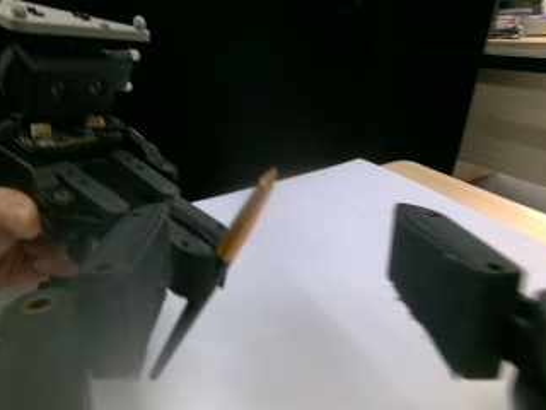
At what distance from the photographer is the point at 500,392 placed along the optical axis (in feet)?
0.857

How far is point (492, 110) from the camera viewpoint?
1516mm

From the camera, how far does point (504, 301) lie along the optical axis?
2.72 inches

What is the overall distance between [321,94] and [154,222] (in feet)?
4.344

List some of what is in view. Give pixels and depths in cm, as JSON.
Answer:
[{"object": "stick", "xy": [246, 219], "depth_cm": 12.4}]

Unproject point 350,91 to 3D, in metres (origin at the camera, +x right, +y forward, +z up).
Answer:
(0.285, 1.389, 0.419)

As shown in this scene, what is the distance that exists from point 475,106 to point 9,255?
173.2 centimetres

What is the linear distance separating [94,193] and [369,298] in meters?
0.273

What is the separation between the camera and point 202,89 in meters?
1.131

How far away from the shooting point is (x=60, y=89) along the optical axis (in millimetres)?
164

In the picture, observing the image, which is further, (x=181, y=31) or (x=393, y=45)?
(x=393, y=45)

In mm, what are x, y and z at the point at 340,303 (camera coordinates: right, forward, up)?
(61, 343, -90)

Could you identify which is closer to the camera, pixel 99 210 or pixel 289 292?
pixel 99 210

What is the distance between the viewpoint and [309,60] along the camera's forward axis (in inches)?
49.91

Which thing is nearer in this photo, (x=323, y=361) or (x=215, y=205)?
(x=323, y=361)

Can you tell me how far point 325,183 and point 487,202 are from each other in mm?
223

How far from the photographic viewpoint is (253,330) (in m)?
0.317

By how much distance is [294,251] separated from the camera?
1.361ft
